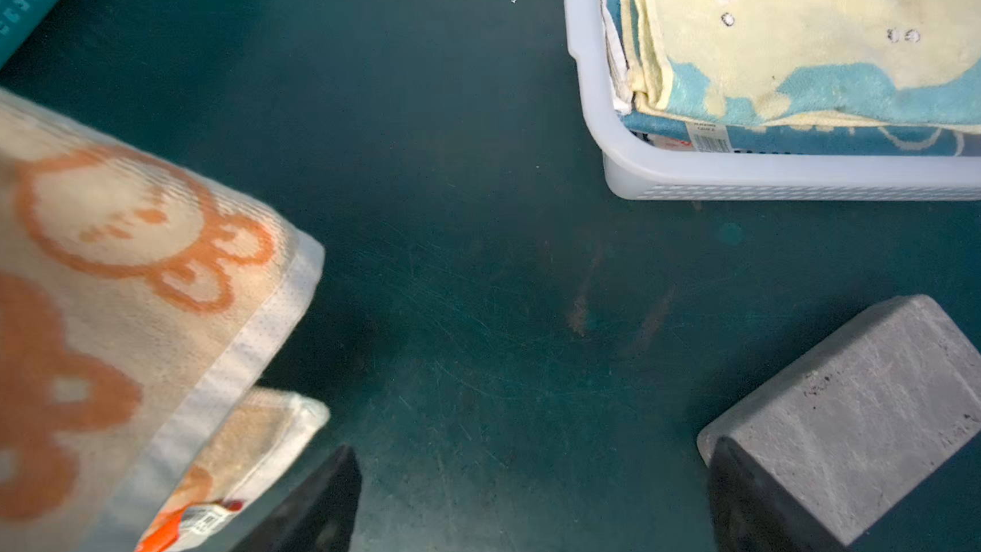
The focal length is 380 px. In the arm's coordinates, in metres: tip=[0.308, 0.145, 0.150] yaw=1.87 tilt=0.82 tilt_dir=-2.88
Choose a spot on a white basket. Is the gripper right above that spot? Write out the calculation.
White basket: at (587, 107)
Where the gripper would land: (505, 426)
Gap right in the picture ~ 0.034 m
Gap up in the picture ~ 0.126 m
Picture right, in the arm's axes = (cos(yaw), sin(yaw)) = (cos(1.87), sin(1.87)) = (-0.295, 0.956)
Picture up, in the arm's axes = (-sin(yaw), cos(yaw)) = (-0.956, -0.295)
Move = gap right * picture right + gap up * picture up = 0.034 * (-0.295, 0.956) + 0.126 * (-0.956, -0.295) = (-0.130, -0.005) m
Goal = tip + move = (0.308, 0.145) + (-0.130, -0.005) = (0.178, 0.140) m
Length of the move = sqrt((-0.130)**2 + (-0.005)**2) = 0.130 m
Lined up (within 0.02 m)? 0.130 >= 0.02, so no
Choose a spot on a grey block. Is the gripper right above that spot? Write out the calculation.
Grey block: at (859, 410)
Where the gripper would land: (505, 426)
Gap right in the picture ~ 0.186 m
Gap up in the picture ~ 0.006 m
Picture right, in the arm's axes = (cos(yaw), sin(yaw)) = (cos(1.87), sin(1.87)) = (-0.295, 0.956)
Picture up, in the arm's axes = (-sin(yaw), cos(yaw)) = (-0.956, -0.295)
Move = gap right * picture right + gap up * picture up = 0.186 * (-0.295, 0.956) + 0.006 * (-0.956, -0.295) = (-0.061, 0.176) m
Goal = tip + move = (0.308, 0.145) + (-0.061, 0.176) = (0.247, 0.321) m
Length of the move = sqrt((-0.061)**2 + 0.176**2) = 0.186 m
Lined up (within 0.02 m)? 0.186 >= 0.02, so no
